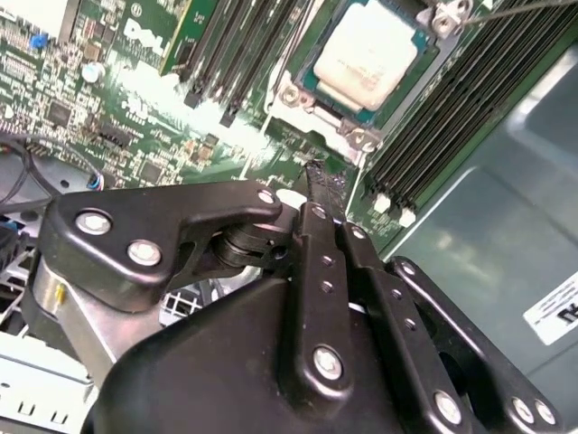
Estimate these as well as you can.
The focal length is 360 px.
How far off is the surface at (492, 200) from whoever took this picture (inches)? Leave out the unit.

7.5

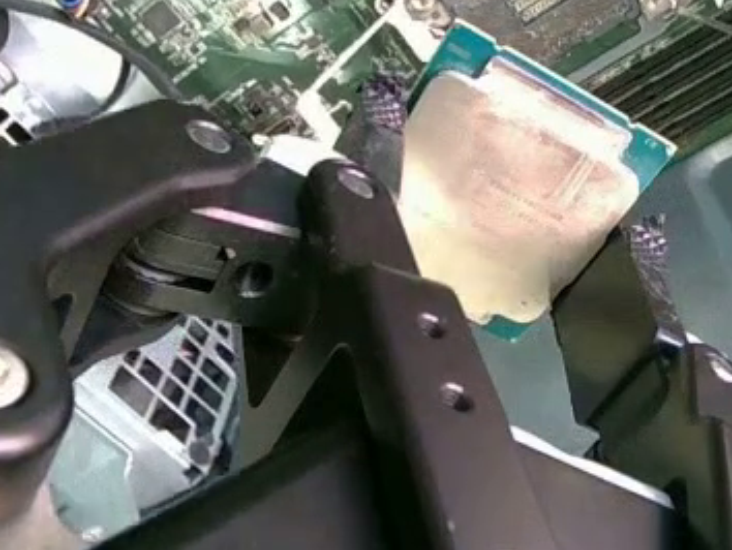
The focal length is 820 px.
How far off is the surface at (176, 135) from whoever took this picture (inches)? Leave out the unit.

4.0

